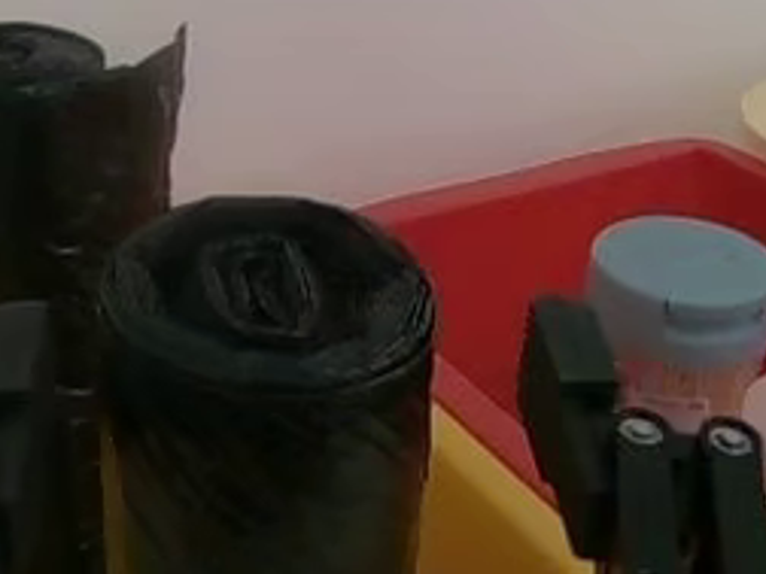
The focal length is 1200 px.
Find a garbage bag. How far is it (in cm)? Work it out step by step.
Position in the image: (269, 323)
Edge pixels: (104, 406), (429, 396)
Apparent size = sqrt((429 - 104)^2 + (406 - 396)^2) = 325 px
Physical size: about 3.9 cm
Depth = focal length * physical size / apparent size = 1200 * 3.9 / 325 = 14.4 cm
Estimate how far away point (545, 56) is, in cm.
46.6
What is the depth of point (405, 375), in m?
0.138
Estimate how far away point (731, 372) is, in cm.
30.9
